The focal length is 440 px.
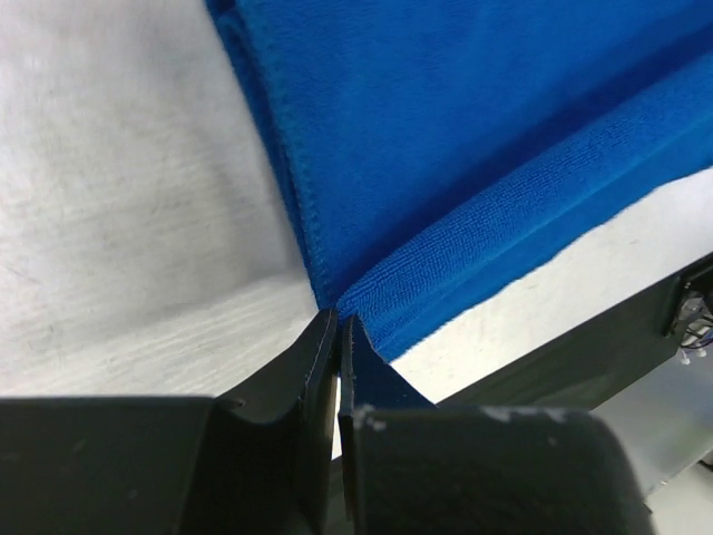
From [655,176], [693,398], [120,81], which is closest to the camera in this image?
[120,81]

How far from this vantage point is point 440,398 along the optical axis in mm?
278

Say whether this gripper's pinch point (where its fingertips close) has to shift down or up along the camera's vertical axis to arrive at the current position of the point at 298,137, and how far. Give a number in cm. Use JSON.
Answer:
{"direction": "up", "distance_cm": 6.4}

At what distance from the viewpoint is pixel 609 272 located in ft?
1.016

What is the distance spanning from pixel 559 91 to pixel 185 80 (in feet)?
0.532

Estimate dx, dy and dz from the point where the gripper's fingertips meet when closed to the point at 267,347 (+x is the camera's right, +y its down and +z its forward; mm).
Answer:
(-33, 15, 42)

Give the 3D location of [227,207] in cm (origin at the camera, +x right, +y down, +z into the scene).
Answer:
(-4.4, -2.3, 15.4)

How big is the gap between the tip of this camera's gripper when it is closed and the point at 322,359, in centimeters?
5.0

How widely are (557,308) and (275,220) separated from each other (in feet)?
0.714

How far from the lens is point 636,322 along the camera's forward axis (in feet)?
1.225

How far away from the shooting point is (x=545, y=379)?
33.6 centimetres

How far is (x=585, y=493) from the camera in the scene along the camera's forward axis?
0.029 meters

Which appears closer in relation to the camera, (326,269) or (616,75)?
(326,269)

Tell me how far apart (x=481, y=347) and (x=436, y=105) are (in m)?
0.159

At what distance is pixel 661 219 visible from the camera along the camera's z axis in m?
0.310

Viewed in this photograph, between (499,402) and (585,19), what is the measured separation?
0.795ft

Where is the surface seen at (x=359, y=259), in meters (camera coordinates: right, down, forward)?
(0.002, -0.006, 0.185)

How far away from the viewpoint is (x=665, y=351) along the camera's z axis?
44.1 cm

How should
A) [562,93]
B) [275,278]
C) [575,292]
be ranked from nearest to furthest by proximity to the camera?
1. [275,278]
2. [562,93]
3. [575,292]

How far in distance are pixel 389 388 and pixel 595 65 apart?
0.647 ft

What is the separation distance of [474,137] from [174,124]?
0.121m

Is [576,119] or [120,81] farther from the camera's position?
[576,119]

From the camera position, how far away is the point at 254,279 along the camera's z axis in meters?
0.173

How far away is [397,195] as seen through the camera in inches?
7.20

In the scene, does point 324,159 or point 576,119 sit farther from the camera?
point 576,119

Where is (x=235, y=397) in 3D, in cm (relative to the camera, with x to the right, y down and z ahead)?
(-2.1, 2.2, 7.7)

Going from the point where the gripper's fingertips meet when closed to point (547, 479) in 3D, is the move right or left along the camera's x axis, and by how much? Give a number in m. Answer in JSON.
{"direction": "right", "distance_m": 0.018}
